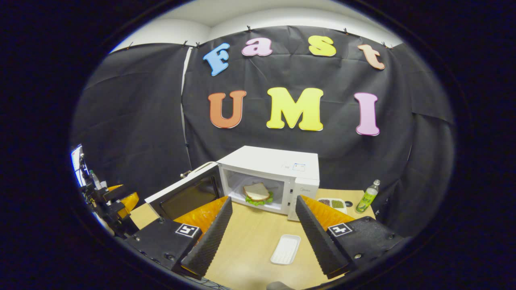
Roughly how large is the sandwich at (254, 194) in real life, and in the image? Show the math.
Actual size ≈ 12.5 cm
Opposite edges: (245, 197), (271, 191)
Size in pixels = √((271 - 245)² + (197 - 191)²) = 27 px
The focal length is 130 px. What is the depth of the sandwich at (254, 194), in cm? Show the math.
Depth = focal length × actual size / size in pixels = 130 × 12.5 / 27 = 60.2 cm
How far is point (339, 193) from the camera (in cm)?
58.9
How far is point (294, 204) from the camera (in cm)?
41.4
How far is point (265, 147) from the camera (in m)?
0.889
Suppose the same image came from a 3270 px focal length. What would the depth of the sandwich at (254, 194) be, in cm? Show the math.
Depth = focal length × actual size / size in pixels = 3270 × 12.5 / 27 = 1513.9 cm
